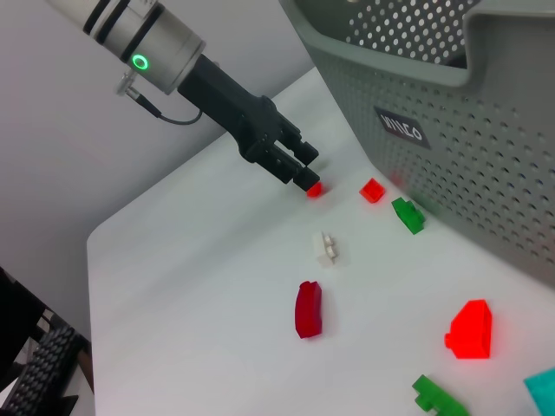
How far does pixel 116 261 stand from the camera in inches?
25.83

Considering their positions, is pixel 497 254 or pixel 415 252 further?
pixel 415 252

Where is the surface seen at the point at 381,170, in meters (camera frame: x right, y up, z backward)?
(0.089, 0.036, -0.471)

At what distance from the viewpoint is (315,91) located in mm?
711

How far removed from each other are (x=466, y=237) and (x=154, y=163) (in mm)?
543

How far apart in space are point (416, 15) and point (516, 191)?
0.284 m

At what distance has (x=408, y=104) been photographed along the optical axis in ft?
0.977

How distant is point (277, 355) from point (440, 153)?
192mm

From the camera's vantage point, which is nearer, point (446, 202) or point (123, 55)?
point (446, 202)

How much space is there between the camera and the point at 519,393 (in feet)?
0.915

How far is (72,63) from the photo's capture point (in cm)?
70.0

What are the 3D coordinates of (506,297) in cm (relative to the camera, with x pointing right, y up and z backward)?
(13.7, -5.4, -32.5)

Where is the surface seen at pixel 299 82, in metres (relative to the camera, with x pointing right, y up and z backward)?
(0.025, 0.185, -0.762)

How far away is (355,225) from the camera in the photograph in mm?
455

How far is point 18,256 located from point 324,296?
1.881ft

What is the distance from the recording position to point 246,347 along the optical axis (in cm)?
41.8

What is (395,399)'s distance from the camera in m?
0.316

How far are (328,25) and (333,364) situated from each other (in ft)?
0.941

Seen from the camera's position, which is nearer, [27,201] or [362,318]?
[362,318]

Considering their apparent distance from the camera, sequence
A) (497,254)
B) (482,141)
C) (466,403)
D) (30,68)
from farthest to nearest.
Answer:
(30,68) → (497,254) → (466,403) → (482,141)

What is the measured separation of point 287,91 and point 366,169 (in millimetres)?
296

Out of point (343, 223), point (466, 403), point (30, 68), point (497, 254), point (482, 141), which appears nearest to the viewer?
point (482, 141)

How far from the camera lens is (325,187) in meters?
0.524
